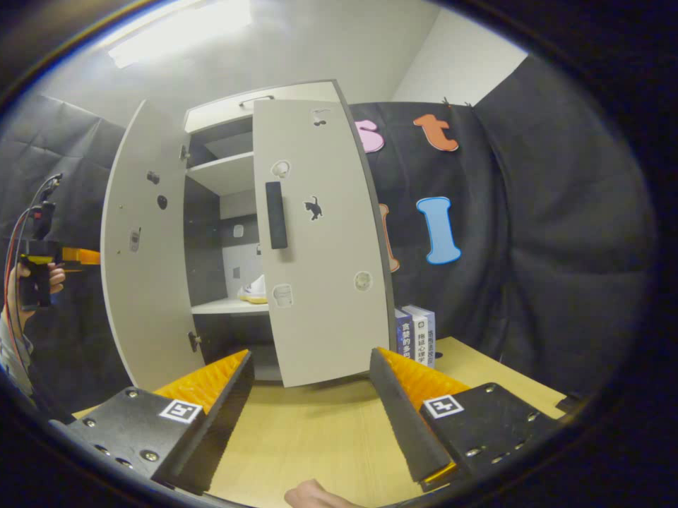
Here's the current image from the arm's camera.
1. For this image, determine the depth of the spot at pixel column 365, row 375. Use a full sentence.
The range from the camera to the spot at pixel column 365, row 375 is 61.2 cm.
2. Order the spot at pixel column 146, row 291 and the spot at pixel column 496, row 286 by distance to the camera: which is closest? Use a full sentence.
Between the spot at pixel column 496, row 286 and the spot at pixel column 146, row 291, the nearer to the camera turns out to be the spot at pixel column 146, row 291.
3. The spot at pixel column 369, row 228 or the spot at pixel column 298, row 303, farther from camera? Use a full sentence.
Checking the spot at pixel column 369, row 228 against the spot at pixel column 298, row 303, the farther from the camera turns out to be the spot at pixel column 369, row 228.
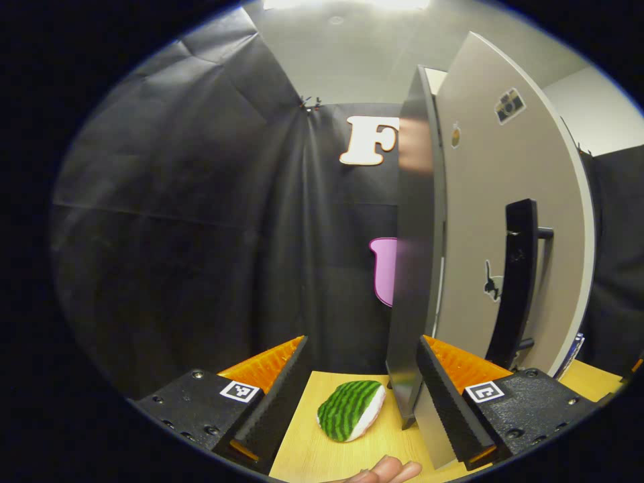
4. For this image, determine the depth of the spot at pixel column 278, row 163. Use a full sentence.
The range from the camera to the spot at pixel column 278, row 163 is 80.6 cm.
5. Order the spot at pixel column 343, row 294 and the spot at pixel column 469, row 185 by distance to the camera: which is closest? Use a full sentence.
Between the spot at pixel column 469, row 185 and the spot at pixel column 343, row 294, the nearer to the camera turns out to be the spot at pixel column 469, row 185.
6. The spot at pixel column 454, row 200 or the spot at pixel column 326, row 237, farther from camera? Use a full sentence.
Checking the spot at pixel column 454, row 200 against the spot at pixel column 326, row 237, the farther from the camera turns out to be the spot at pixel column 326, row 237.
